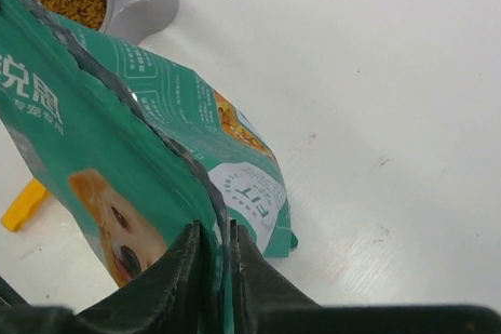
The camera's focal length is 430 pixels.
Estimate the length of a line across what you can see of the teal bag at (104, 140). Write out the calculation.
Physical size ~ 12.5 cm
Edges: (46, 186), (194, 72)
Apparent size = sqrt((194 - 46)**2 + (186 - 72)**2) = 187 px
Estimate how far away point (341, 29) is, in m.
0.506
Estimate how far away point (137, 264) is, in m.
0.235
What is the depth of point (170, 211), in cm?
16.8
